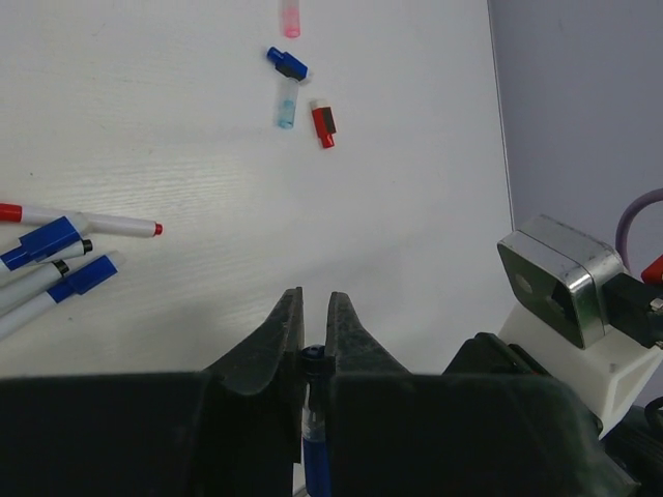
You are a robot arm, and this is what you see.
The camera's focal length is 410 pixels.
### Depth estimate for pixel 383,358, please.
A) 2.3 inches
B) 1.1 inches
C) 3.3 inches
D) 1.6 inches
C

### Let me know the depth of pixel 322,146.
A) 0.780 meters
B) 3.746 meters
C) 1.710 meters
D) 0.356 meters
D

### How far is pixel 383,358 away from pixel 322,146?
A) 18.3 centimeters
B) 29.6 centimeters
B

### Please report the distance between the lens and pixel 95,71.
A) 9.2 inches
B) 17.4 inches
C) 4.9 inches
A

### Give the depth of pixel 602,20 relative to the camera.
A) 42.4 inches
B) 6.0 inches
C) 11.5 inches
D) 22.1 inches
D

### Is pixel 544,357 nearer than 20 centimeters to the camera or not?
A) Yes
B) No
A

